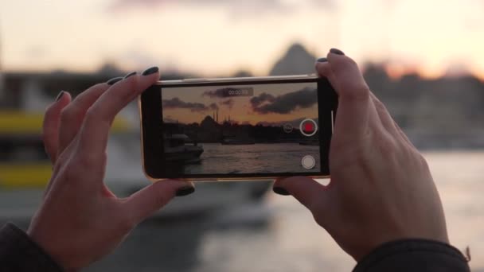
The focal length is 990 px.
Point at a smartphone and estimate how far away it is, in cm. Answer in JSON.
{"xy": [237, 127], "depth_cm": 72.5}
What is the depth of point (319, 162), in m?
0.71
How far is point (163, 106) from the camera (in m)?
0.72
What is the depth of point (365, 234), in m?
0.59
